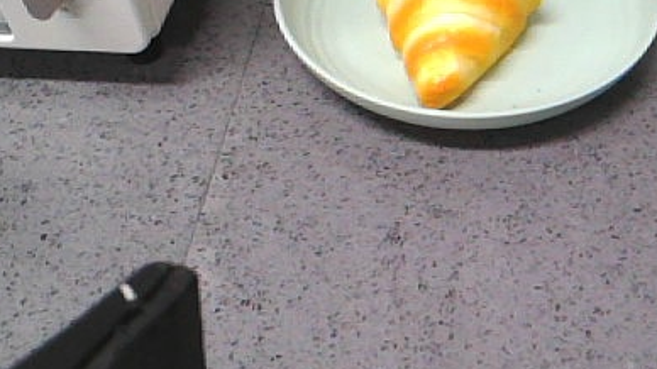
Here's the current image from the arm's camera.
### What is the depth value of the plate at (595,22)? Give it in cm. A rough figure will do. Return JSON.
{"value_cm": 43}

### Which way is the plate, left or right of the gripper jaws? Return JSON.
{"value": "right"}

